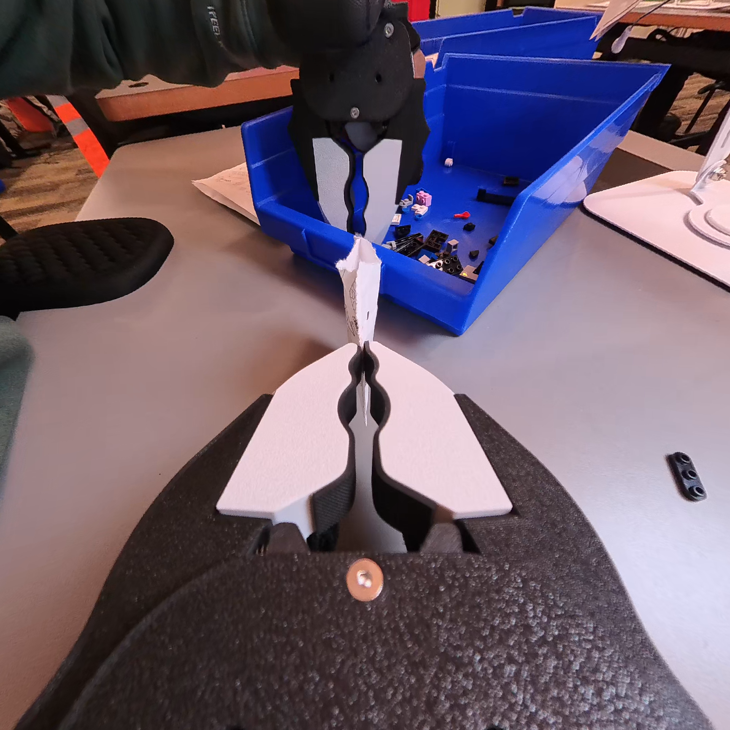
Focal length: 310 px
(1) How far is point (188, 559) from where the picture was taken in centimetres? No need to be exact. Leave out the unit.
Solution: 6
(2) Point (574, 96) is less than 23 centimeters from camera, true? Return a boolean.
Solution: false
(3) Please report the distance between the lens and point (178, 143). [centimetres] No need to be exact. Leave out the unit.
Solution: 53
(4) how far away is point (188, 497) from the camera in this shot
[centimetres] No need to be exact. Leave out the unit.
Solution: 7
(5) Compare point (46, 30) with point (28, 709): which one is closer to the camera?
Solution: point (28, 709)
